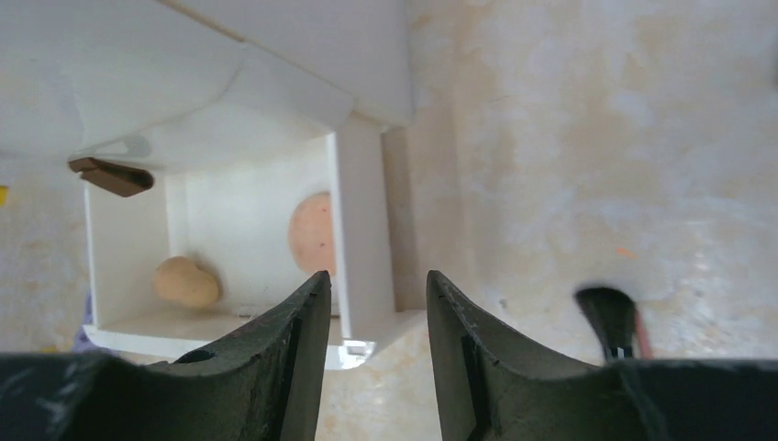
Q1. Can you tell me the distance from the gripper's fingers to the thin brush at [606, 305]? Tell me briefly.
A1. The thin brush at [606, 305] is 14.3 centimeters away.

